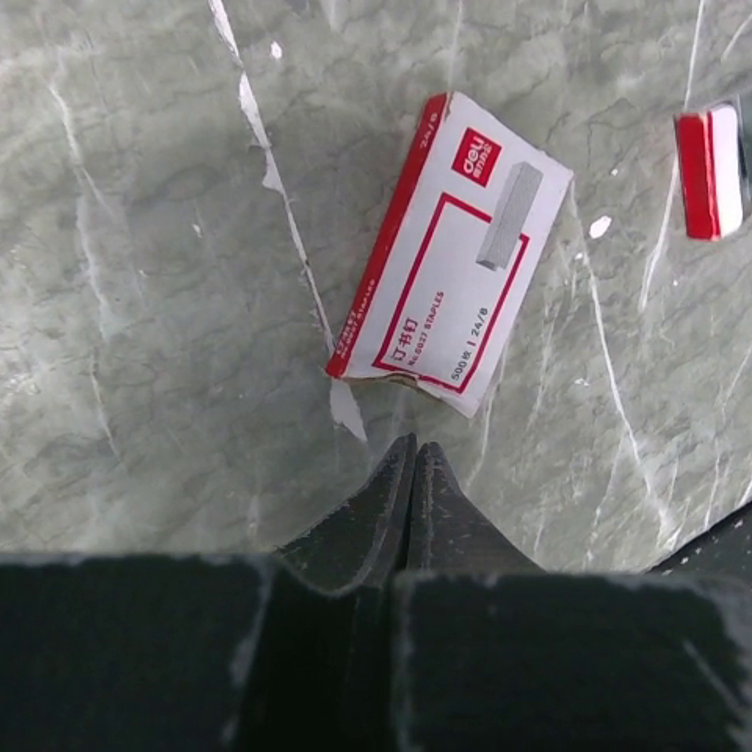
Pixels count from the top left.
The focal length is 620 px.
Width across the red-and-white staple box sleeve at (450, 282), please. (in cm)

~4.0 centimeters

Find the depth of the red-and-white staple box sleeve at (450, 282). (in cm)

~14.3 centimeters

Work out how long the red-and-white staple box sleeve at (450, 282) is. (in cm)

~6.2 centimeters

